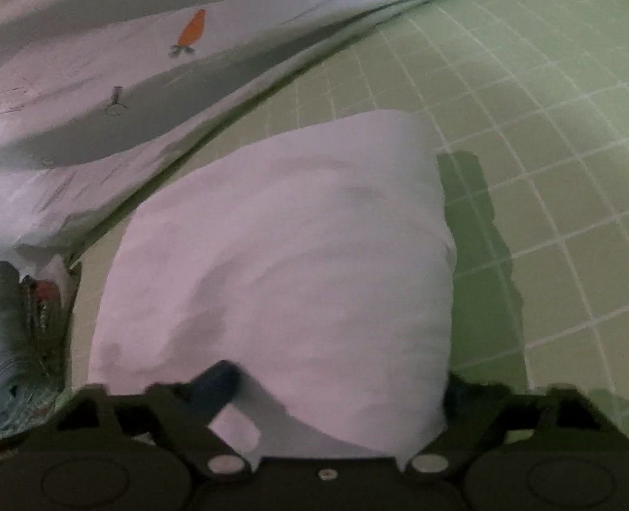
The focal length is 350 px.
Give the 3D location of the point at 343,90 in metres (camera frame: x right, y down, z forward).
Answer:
(0.026, -0.158, 0.302)

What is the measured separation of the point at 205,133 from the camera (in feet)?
1.348

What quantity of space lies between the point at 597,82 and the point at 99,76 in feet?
1.692

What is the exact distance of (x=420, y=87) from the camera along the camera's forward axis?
247 millimetres

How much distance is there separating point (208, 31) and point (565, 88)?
363 mm

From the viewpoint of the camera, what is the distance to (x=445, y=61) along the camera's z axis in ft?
0.808

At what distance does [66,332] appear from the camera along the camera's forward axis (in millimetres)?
450

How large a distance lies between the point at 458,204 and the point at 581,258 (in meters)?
0.075

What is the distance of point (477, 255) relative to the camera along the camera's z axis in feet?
0.518

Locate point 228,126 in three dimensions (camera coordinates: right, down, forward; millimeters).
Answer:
(-108, -161, 400)

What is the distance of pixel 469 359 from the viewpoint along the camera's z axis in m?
0.139

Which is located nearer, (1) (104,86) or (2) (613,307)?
(2) (613,307)

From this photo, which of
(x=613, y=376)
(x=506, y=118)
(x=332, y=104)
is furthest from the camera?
(x=332, y=104)

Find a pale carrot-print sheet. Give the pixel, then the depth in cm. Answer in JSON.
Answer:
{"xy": [91, 72], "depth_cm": 33.5}

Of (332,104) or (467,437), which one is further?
(332,104)

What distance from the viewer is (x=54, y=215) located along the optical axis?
465 millimetres

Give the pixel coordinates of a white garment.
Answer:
(277,258)

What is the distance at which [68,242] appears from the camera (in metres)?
0.522

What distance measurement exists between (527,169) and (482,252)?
0.058 meters
